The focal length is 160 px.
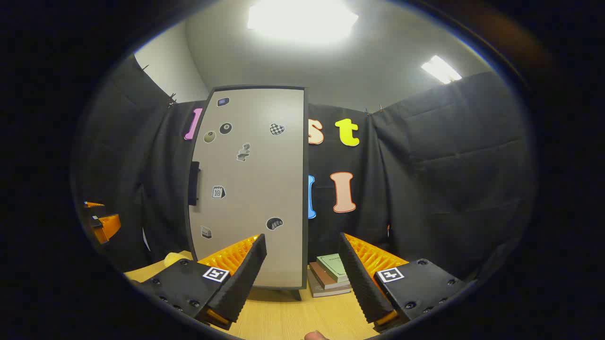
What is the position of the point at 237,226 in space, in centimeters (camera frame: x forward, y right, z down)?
(38.5, -19.3, 17.7)

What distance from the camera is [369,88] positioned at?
1.830 metres

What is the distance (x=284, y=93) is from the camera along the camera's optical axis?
0.471 meters

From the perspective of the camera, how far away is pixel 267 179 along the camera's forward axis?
0.419m

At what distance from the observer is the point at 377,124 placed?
1.006 metres

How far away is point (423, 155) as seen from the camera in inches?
26.44

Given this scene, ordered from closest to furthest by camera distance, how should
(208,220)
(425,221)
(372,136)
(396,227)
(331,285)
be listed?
(208,220) < (331,285) < (425,221) < (396,227) < (372,136)

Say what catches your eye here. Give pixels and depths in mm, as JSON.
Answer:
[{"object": "black handle", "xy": [194, 183], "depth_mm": 368}, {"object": "closed grey sticker-dotted cabinet door", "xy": [250, 189], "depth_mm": 408}]

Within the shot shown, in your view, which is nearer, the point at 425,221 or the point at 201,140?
the point at 201,140

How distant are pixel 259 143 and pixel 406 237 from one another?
93.6cm

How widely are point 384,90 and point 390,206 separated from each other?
2112mm

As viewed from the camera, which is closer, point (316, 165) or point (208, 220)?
point (208, 220)

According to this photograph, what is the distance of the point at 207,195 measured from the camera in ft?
1.253

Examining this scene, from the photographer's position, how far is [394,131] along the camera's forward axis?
866 mm

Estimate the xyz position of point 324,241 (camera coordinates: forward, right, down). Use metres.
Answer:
(1.053, 0.163, 0.596)

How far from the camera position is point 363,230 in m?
0.929

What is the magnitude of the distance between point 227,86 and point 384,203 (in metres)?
1.115

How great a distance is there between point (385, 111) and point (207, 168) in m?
1.232
